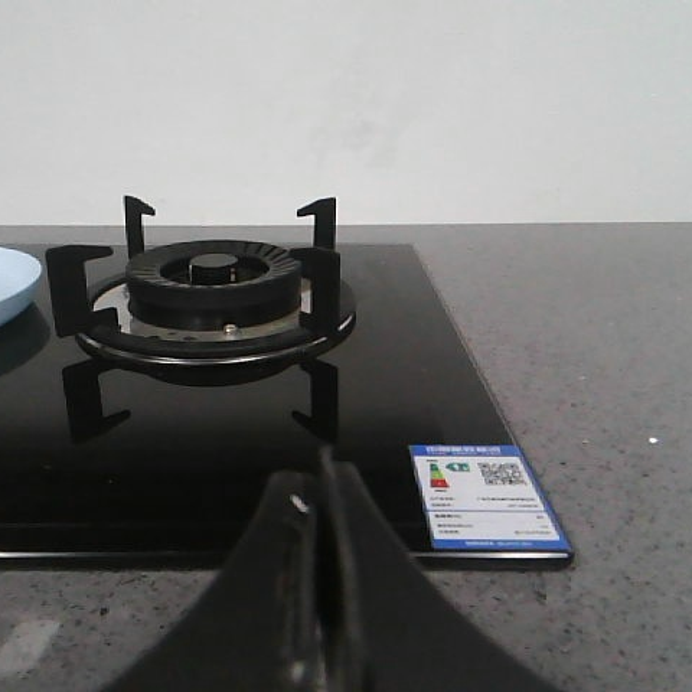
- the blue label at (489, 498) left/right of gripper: right
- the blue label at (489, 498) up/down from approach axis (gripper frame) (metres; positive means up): -0.08
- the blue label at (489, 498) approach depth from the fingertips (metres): 0.13
